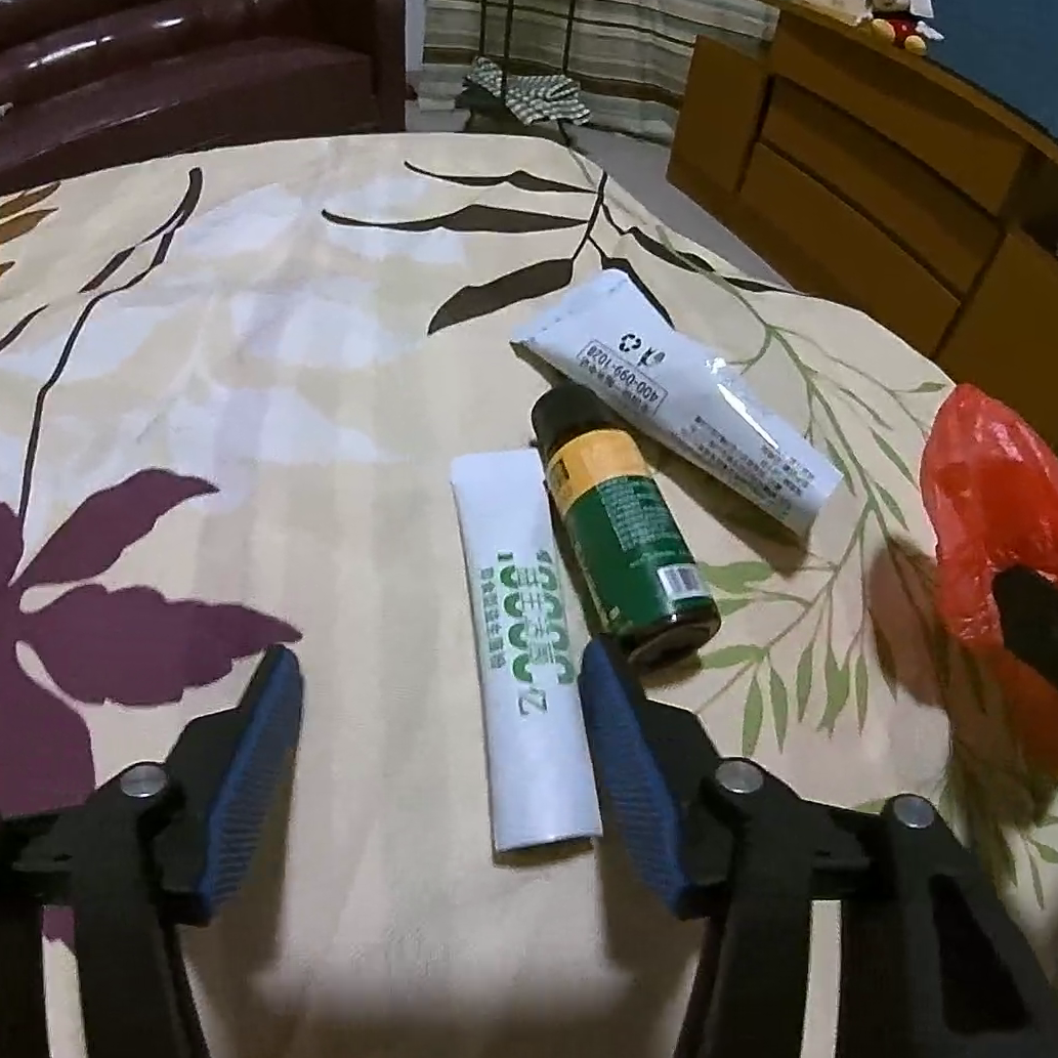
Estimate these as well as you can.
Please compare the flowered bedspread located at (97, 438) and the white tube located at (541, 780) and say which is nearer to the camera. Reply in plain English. Comparing how far the flowered bedspread and the white tube located at (541, 780) are from the camera, the nearer is the white tube.
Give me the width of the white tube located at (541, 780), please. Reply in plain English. The white tube located at (541, 780) has a width of 1.9 cm.
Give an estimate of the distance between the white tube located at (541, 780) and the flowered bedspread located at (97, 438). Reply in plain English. distance from the white tube located at (541, 780) to the flowered bedspread located at (97, 438) is roughly 14.3 cm
